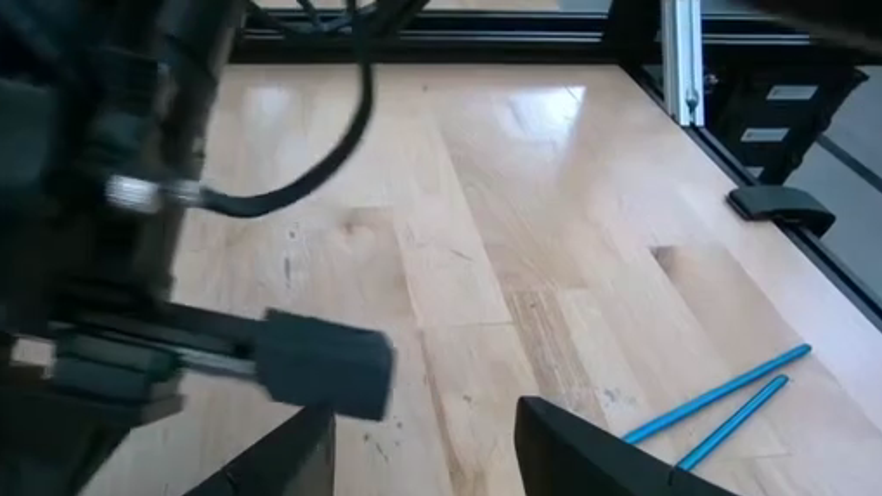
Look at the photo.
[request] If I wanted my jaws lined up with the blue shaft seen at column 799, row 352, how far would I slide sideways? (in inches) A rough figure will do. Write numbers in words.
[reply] right: eight inches
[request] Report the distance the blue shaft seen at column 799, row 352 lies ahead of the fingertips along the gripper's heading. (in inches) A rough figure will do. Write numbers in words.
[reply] six inches
